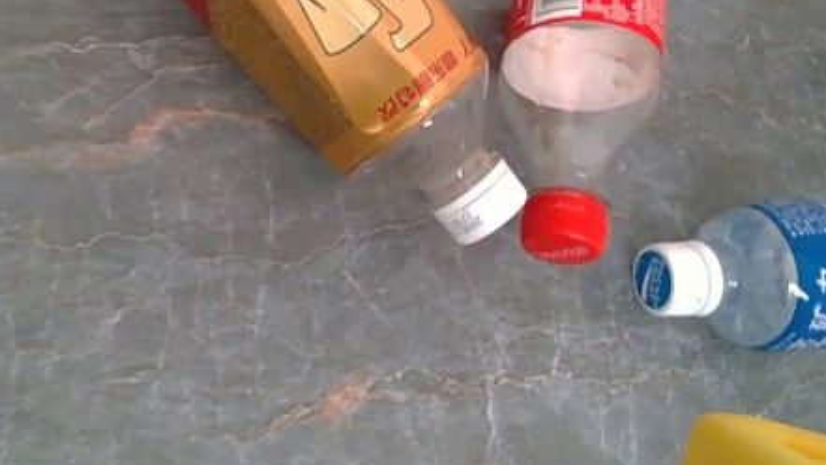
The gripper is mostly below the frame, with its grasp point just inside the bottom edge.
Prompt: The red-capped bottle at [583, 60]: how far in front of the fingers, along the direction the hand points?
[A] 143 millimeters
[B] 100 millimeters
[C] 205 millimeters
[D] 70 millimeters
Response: [C] 205 millimeters

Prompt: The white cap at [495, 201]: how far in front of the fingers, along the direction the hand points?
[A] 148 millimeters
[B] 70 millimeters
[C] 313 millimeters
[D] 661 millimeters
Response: [A] 148 millimeters

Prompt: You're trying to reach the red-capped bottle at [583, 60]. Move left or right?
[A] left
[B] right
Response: [B] right

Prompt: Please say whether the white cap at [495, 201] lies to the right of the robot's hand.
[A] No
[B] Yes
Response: [B] Yes

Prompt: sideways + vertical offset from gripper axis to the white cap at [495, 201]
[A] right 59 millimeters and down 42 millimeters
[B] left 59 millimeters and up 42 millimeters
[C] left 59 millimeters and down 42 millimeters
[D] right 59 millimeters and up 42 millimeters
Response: [A] right 59 millimeters and down 42 millimeters

